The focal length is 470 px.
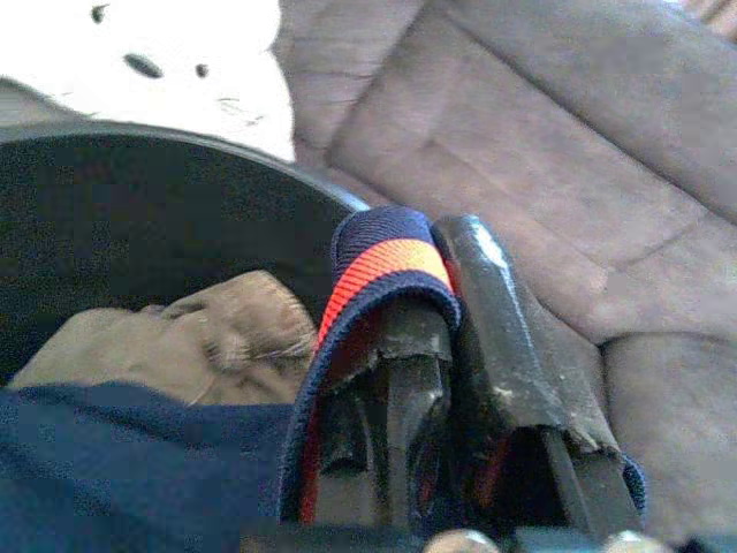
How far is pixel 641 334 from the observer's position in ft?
2.856

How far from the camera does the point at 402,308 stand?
2.41 inches

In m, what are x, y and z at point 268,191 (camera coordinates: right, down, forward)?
(-0.064, -0.050, 0.298)

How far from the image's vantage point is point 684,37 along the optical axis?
733 millimetres

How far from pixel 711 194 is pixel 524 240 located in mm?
318

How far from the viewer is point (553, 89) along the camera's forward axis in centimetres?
78.6

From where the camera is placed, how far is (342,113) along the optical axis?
0.860m

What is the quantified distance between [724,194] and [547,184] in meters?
0.293

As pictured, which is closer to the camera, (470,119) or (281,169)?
(281,169)

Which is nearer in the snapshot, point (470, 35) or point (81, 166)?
point (81, 166)

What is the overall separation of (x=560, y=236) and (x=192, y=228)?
0.694 m

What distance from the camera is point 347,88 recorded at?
84.0cm

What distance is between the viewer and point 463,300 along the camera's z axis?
0.064m

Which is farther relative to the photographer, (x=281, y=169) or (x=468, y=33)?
(x=468, y=33)

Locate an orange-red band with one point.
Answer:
[387, 262]

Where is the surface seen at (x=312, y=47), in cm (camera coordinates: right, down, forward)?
(-9.8, -39.0, 81.4)

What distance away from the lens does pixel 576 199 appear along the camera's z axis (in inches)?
31.79

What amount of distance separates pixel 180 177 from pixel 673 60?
80.4cm
